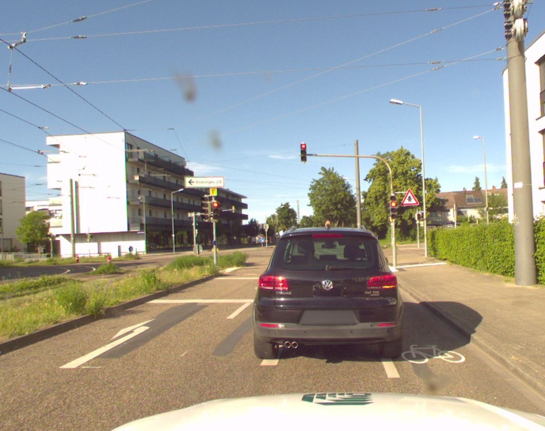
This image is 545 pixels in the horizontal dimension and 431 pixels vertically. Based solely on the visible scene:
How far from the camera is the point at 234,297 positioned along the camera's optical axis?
1084cm

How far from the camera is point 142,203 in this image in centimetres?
6071

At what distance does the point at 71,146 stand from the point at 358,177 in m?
38.8

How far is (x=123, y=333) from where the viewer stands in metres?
7.17

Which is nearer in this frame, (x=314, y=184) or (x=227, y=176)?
(x=227, y=176)

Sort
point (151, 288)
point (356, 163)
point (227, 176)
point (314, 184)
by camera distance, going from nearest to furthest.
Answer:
point (151, 288)
point (227, 176)
point (356, 163)
point (314, 184)

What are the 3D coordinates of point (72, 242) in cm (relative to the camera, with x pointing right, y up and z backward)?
(-2580, -358, -6055)

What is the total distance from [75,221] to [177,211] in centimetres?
1794

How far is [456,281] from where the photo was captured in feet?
38.0

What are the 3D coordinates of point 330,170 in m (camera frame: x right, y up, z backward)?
(9.97, 7.32, -69.68)

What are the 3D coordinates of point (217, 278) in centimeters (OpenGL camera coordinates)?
(-193, -230, -1623)

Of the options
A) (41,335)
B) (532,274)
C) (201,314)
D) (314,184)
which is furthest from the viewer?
(314,184)

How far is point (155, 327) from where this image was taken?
295 inches

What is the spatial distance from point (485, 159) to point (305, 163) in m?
17.2

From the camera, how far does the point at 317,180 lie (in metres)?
68.1

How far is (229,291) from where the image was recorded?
12292mm

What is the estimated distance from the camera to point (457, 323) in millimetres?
6498

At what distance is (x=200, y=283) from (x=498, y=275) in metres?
9.65

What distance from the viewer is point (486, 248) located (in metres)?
13.2

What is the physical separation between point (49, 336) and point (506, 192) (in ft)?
248

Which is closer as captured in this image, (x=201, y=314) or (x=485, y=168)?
(x=201, y=314)

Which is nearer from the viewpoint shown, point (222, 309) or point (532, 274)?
point (222, 309)

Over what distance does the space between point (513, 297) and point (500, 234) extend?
15.1 feet
